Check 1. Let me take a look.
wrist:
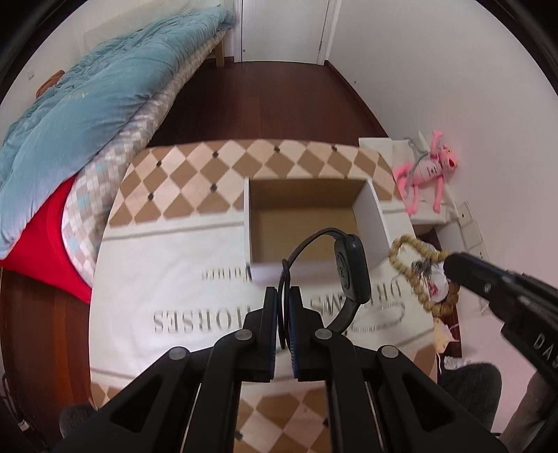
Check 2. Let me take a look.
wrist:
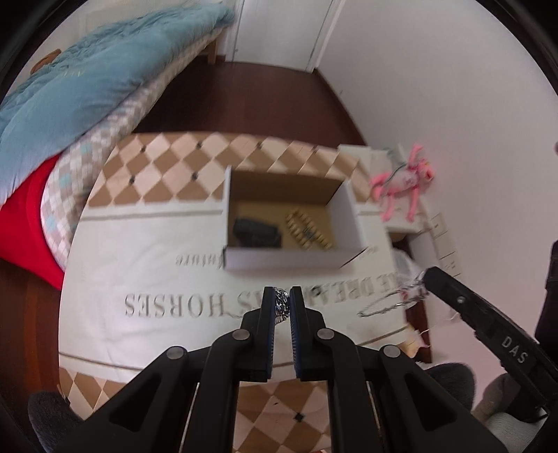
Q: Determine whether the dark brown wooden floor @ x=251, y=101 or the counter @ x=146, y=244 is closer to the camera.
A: The counter
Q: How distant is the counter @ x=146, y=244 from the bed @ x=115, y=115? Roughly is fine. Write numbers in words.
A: Four hundred ten millimetres
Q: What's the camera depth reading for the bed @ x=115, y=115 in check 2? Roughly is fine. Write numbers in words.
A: Three hundred sixty-three millimetres
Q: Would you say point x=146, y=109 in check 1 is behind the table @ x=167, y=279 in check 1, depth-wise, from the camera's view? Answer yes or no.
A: Yes
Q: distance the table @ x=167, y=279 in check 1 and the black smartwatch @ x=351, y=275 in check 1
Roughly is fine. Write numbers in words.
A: Two hundred sixty-five millimetres
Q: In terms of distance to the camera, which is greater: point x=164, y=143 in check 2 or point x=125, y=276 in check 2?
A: Point x=164, y=143 in check 2
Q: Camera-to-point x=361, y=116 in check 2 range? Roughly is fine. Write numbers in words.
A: One thousand one hundred eighty-eight millimetres
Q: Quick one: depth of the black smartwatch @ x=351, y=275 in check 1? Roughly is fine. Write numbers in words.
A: One hundred five millimetres
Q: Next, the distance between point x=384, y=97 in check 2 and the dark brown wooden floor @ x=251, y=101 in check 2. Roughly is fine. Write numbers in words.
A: Eight hundred eighty millimetres
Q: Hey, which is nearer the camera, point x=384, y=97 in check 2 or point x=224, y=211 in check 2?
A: Point x=224, y=211 in check 2
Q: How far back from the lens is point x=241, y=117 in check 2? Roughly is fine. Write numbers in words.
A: One thousand one hundred fifty-seven millimetres
